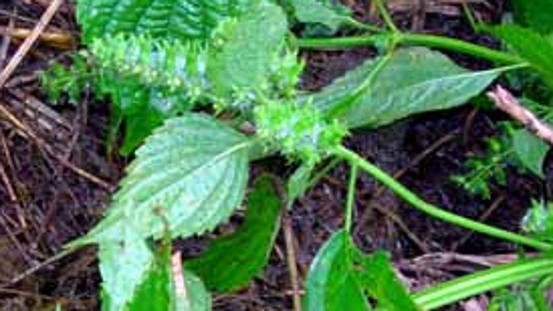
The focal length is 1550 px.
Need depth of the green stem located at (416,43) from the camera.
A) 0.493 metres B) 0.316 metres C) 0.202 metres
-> A
